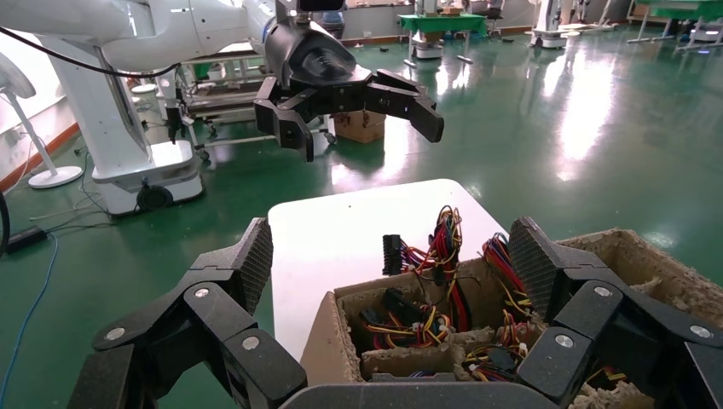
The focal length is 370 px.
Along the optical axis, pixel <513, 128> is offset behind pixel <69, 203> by 0.79 m.
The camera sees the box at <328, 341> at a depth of 0.36 m.
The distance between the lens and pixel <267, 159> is 2.64 m.
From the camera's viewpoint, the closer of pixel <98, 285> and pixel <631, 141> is pixel <98, 285>.
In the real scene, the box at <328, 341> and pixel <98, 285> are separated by 1.73 m, point to point.
